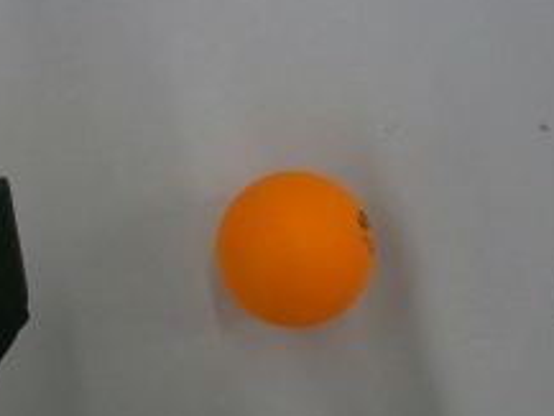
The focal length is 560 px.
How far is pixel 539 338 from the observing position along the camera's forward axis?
0.531 feet

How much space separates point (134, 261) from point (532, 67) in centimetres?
13.6

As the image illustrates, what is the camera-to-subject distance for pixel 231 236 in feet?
0.451

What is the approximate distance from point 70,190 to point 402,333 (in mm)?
108

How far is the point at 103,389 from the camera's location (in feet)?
0.519

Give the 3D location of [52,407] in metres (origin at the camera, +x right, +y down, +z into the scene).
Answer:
(-0.065, 0.058, 0.157)

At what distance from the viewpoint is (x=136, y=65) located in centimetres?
17.3

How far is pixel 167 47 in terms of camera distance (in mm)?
174

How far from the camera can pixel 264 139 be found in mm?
170

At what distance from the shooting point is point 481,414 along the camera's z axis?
0.159 metres

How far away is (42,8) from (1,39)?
0.016m

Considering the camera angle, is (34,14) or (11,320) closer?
(11,320)

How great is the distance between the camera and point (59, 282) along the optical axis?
6.41 inches

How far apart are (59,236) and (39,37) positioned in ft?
0.214

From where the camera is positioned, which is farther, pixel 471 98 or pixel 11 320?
pixel 471 98

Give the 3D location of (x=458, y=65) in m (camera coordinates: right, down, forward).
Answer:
(0.056, -0.045, 0.175)

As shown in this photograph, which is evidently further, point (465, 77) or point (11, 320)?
point (465, 77)

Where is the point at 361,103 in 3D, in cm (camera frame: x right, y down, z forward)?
(2.6, -3.2, 17.2)

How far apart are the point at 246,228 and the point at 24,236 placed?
75 mm

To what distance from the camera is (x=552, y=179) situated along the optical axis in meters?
0.169

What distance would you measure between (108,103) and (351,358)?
0.107 m
